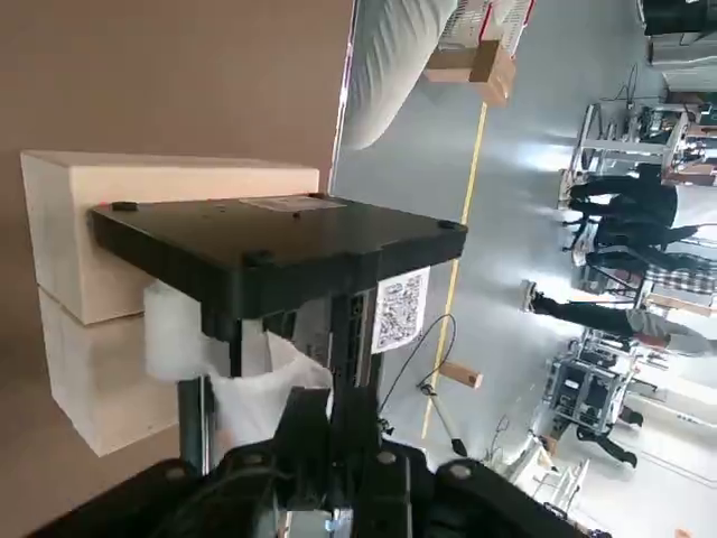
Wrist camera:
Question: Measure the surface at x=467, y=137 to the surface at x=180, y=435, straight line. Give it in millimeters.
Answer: Roughly 2280 millimeters.

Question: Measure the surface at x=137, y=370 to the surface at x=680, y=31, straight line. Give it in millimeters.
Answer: Roughly 6135 millimeters.

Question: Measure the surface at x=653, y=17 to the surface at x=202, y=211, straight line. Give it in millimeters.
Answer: Roughly 5922 millimeters.

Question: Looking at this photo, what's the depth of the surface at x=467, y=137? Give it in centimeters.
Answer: Roughly 229.1 centimeters.

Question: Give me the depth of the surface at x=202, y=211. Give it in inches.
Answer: Roughly 10.7 inches.

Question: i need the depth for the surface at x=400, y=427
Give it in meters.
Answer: Roughly 2.576 meters.

